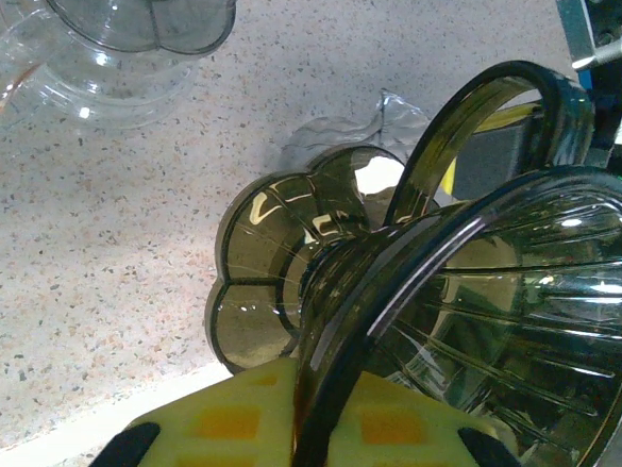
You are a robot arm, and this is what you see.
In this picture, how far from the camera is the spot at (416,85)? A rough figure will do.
394 mm

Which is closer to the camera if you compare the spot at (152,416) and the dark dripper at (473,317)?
the spot at (152,416)

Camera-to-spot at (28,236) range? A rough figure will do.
215 mm

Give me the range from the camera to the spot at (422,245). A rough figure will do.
64 mm

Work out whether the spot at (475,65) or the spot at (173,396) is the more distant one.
the spot at (475,65)

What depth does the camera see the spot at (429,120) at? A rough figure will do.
400 mm

